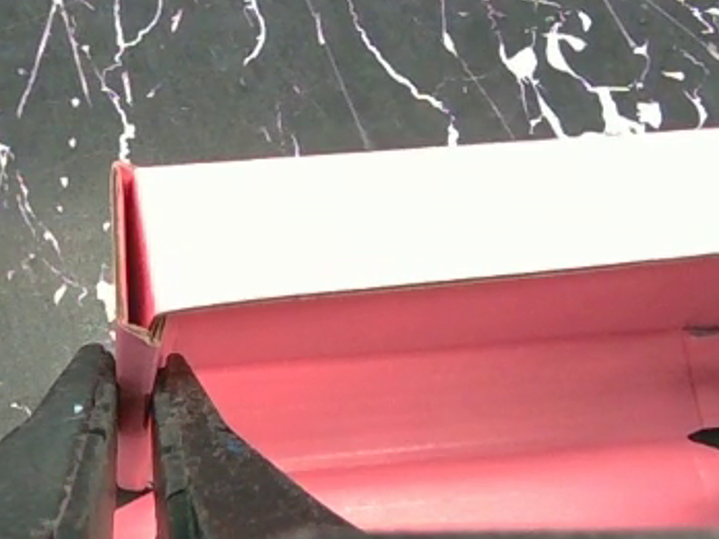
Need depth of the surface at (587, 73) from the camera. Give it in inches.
about 9.8 inches
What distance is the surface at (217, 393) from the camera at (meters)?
about 0.181 meters
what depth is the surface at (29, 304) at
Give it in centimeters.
about 18.4 centimeters
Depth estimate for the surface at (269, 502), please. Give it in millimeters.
about 84 millimeters
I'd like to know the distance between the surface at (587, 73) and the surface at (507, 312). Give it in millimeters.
about 94 millimeters
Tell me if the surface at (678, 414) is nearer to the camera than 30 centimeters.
yes
